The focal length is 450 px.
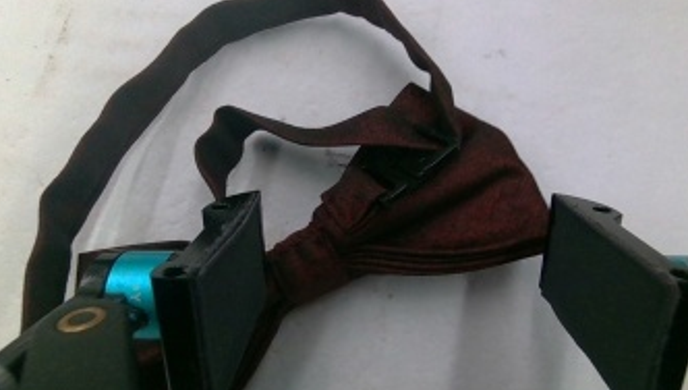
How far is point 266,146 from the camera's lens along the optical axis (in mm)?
135

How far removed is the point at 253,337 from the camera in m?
0.117

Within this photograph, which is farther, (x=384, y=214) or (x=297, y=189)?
(x=297, y=189)

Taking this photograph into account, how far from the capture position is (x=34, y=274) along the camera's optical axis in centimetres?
11.1

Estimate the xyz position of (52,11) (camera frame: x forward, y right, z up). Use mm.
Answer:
(153, -97, 61)

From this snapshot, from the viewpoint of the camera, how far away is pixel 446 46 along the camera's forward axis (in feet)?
0.459

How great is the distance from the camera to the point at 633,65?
0.134 meters

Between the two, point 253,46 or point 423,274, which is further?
point 253,46

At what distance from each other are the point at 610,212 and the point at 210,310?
0.075m

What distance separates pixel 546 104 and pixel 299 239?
85 mm

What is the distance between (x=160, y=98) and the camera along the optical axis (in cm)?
13.9

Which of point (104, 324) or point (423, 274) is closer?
point (104, 324)

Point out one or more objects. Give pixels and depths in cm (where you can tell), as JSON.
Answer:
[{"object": "dark red bow tie", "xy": [409, 202]}, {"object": "long thin strap", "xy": [129, 108], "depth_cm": 13.6}]

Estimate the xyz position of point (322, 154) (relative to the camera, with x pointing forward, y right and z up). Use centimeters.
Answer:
(13.3, -0.6, 1.2)

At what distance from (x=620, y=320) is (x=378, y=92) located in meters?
0.090

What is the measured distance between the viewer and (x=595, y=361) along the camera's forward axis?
8.0 centimetres

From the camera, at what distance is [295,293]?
10.2 centimetres

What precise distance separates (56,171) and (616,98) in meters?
0.169
